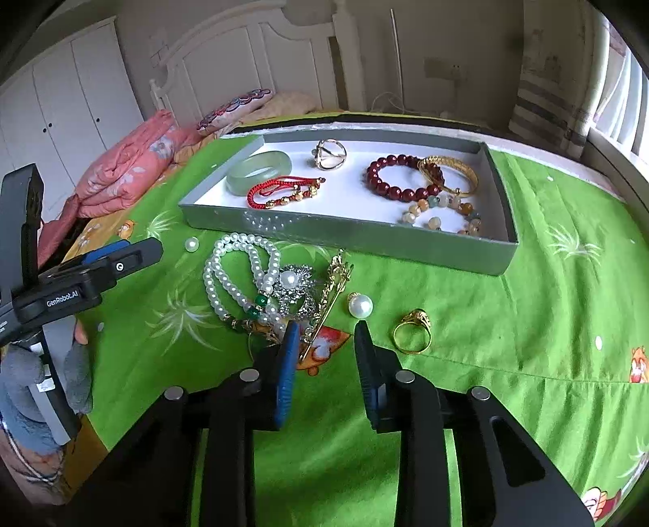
> Work out how far point <464, 276> is from the camera's viewpoint. In centimetres, please. Round it.
about 15 cm
> Work out how far the gold pin @ <334, 283> is from the camera's viewpoint. In centimetres, please. Round it.
about 15 cm
> Work out how far the pearl earring @ <360, 306> is from the camera's viewpoint. In centimetres, please. Round it.
about 14 cm
> Work out how far the silver brooch @ <294, 294> is from the camera's viewpoint. In centimetres, please. Round it.
about 15 cm
> Work out how far point <380, 305> is from the camera's viewpoint. In centimetres, please. Round it.
about 15 cm
> Work out how far the grey tray @ <365, 239> is from the camera's viewpoint. In centimetres, please. Round it.
about 16 cm
